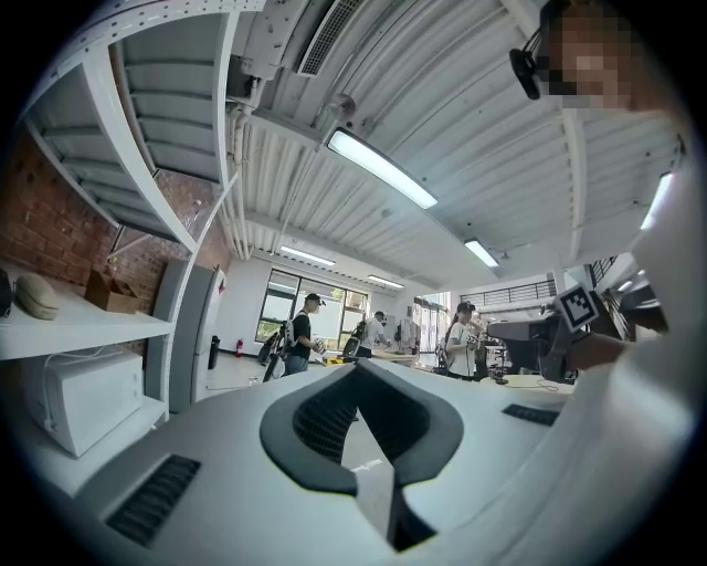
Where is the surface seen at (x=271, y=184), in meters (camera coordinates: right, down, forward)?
(-1.151, -1.328, 1.972)

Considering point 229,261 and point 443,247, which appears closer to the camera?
point 443,247

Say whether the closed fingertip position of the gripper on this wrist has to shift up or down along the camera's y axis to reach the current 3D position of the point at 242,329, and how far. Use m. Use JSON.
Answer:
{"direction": "down", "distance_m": 1.217}

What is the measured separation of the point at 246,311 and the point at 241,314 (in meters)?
0.17

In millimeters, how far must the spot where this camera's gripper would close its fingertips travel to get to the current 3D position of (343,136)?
1419

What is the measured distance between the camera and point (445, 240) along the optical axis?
2749 mm

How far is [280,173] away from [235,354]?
4025 mm

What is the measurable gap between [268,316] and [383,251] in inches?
138.83

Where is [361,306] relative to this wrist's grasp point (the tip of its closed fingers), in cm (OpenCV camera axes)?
(21.6, 79.6, 517.5)

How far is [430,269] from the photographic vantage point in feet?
13.24

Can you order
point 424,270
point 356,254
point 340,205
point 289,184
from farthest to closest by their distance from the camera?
point 424,270 > point 356,254 > point 340,205 > point 289,184

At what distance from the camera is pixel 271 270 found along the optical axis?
4410mm

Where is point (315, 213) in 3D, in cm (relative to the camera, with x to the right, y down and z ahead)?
(-63.8, -107.7, 255.8)

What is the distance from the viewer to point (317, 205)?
2341 millimetres

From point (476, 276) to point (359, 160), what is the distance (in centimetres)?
441.6

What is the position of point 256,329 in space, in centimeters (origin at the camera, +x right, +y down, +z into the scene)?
(-257.1, 130.7, 392.1)

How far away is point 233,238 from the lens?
287.0 centimetres

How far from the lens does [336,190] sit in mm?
2040

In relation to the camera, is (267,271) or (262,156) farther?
(267,271)

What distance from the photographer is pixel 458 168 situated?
1.43 metres

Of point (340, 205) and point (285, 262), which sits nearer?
point (340, 205)

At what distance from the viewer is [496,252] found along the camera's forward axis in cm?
272.6

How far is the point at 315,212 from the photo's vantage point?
2.53 meters

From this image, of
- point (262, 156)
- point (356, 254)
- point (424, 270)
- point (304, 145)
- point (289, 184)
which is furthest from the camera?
point (424, 270)

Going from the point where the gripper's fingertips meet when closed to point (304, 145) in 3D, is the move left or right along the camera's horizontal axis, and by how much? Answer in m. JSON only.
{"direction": "left", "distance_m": 0.463}

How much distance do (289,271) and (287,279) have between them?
0.24 metres

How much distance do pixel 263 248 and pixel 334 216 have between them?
258.8 cm
